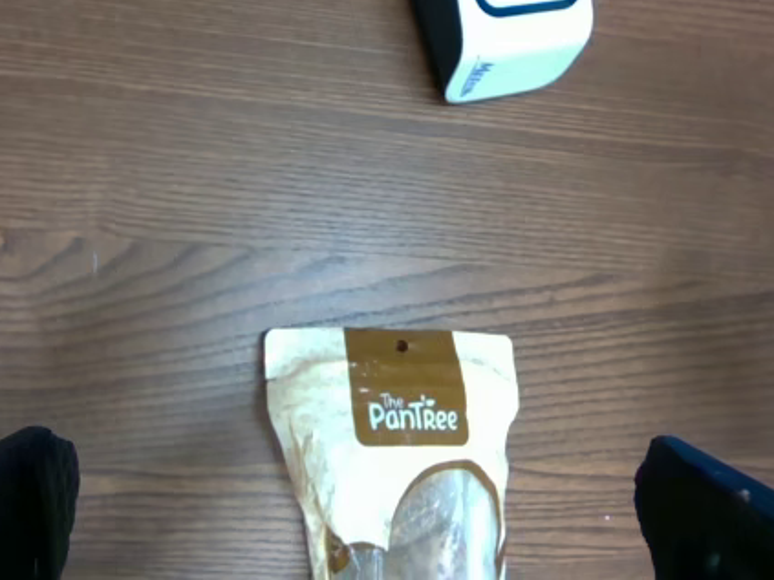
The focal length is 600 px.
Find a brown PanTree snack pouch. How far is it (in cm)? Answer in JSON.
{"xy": [392, 399], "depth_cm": 31.5}
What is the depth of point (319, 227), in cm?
35.5
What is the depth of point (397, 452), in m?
0.30
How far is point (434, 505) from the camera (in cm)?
31.4
